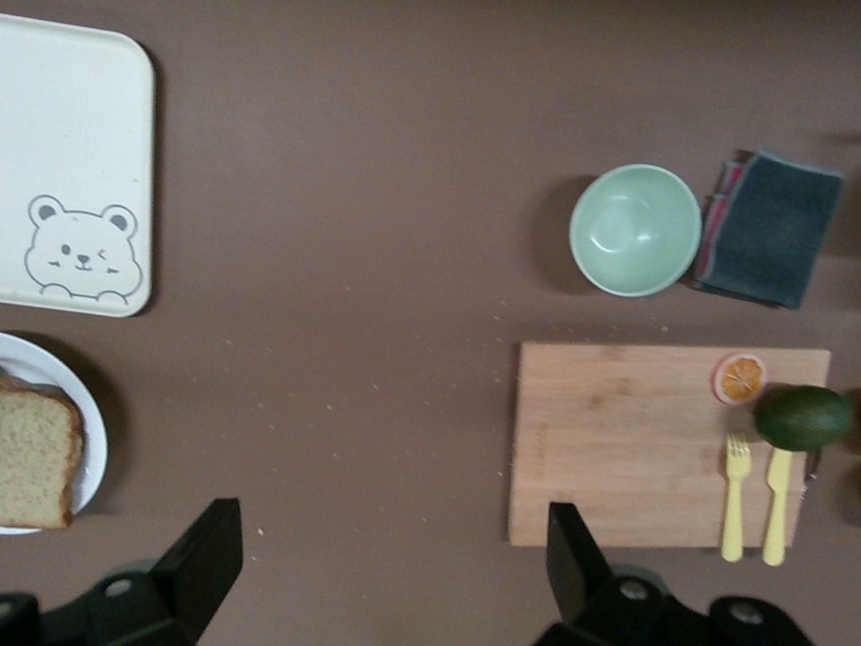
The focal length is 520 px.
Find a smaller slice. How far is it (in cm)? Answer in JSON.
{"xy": [41, 420], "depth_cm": 51.5}
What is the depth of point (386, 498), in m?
0.588
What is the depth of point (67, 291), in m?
0.530
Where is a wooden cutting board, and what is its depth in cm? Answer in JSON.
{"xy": [623, 424], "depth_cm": 55.7}
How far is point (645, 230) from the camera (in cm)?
51.0
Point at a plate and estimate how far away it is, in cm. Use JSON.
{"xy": [24, 360], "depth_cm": 52.7}
